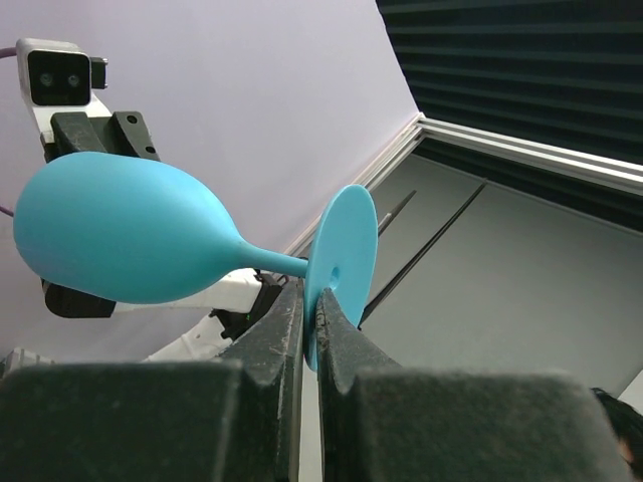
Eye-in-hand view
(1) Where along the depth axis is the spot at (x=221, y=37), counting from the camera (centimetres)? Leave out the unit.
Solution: 64.2
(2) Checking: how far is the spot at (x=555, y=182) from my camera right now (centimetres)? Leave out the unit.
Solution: 280.0
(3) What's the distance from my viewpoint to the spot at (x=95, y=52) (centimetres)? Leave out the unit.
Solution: 56.5
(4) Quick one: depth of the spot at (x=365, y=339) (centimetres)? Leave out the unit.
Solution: 9.2
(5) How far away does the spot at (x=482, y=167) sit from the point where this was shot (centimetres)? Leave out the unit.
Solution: 324.5
